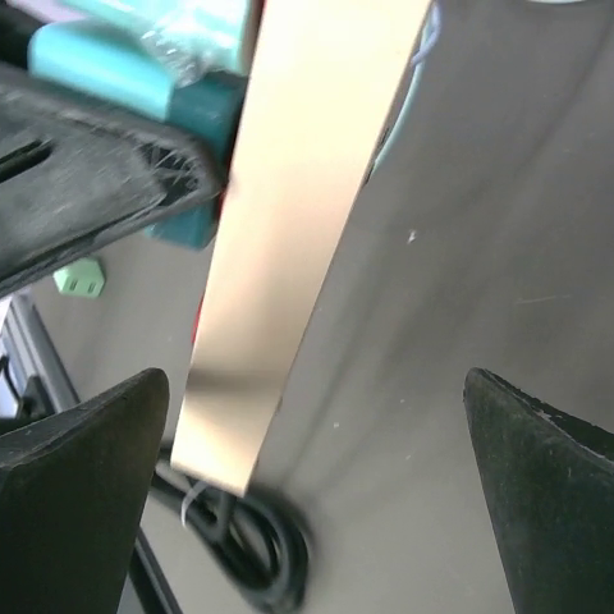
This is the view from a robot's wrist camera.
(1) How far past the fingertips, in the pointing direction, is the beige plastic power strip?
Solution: 11 mm.
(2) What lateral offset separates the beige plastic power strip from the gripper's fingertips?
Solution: 4 mm to the right.
